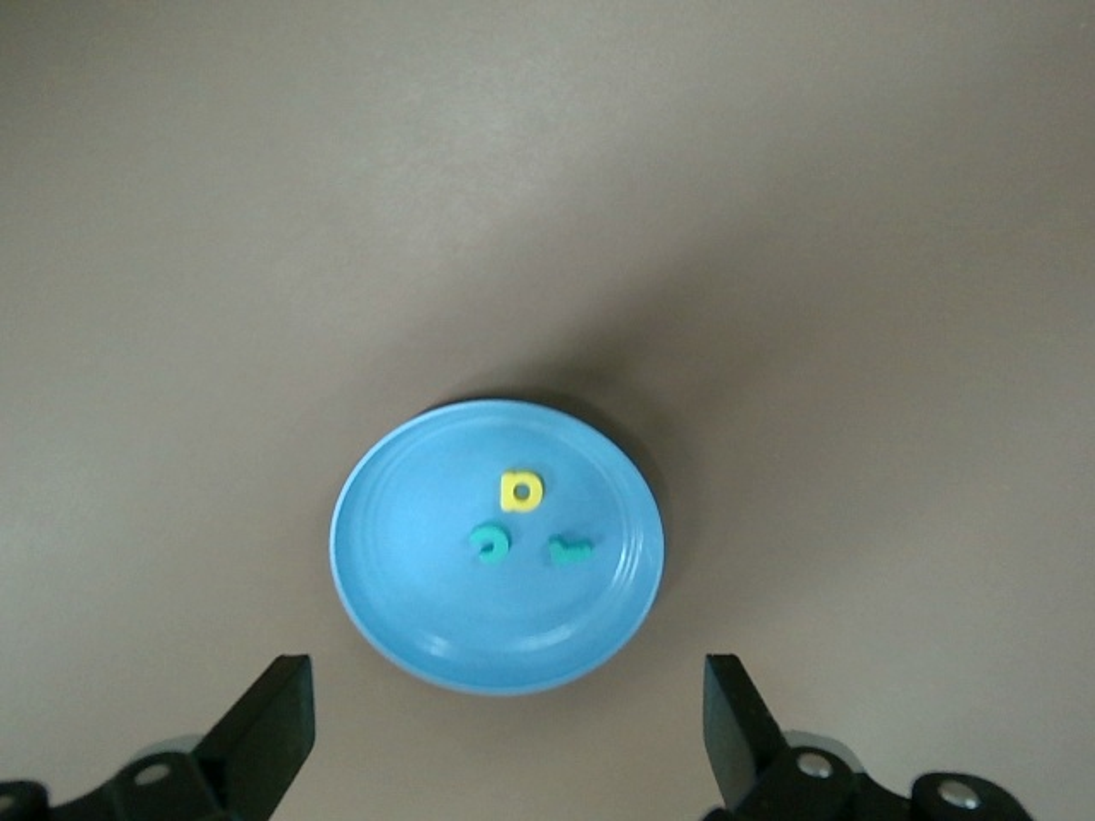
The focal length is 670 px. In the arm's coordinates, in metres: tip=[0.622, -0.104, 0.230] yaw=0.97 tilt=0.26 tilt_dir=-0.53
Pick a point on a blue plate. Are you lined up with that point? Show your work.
Blue plate: at (500, 543)
Where the gripper would land: (525, 398)
Offset right in the picture ≈ -0.019 m
Offset up in the picture ≈ -0.094 m
Picture right, in the arm's axes = (cos(yaw), sin(yaw)) = (cos(0.97), sin(0.97)) = (0.565, 0.825)
Picture up, in the arm's axes = (-sin(yaw), cos(yaw)) = (-0.825, 0.565)
Move = offset right × picture right + offset up × picture up = -0.019 × (0.565, 0.825) + (-0.094) × (-0.825, 0.565) = (0.067, -0.069) m
New position = tip + move = (0.622, -0.104) + (0.067, -0.069) = (0.689, -0.173) m
Length of the move = √(0.067² + (-0.069)²) = 0.096 m
Lined up (within 0.02 m)? 0.096 ≥ 0.02, so no
